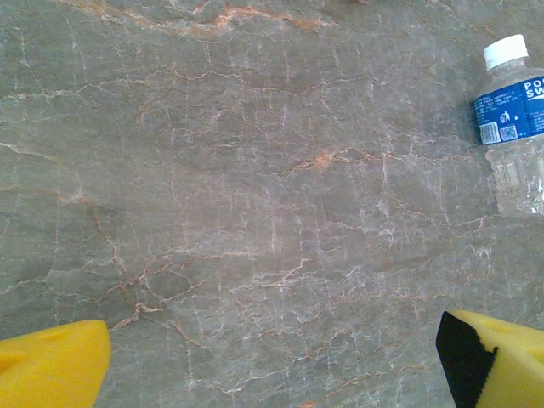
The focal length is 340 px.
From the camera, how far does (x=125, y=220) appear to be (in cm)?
17.7

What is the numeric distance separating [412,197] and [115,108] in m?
0.234

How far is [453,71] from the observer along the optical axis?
32.0 cm

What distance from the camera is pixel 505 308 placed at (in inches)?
13.21

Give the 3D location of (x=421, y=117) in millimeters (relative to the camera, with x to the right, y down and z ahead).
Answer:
(135, -77, 294)

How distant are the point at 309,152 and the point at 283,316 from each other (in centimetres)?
11.3

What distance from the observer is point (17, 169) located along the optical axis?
0.157 meters

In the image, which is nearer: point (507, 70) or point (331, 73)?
point (331, 73)

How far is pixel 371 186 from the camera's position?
26.0 centimetres

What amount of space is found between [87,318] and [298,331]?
0.419 feet

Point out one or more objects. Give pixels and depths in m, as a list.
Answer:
- blue-labelled bottle [513,128]: 0.289 m

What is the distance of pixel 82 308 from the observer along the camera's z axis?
0.166 m

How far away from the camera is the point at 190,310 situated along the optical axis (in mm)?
190

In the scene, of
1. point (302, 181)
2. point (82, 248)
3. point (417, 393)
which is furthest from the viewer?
point (417, 393)

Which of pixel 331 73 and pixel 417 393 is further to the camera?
pixel 417 393

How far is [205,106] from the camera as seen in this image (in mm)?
202

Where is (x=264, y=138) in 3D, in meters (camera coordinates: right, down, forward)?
(-0.002, -0.043, 0.219)

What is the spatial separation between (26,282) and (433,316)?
0.292 m
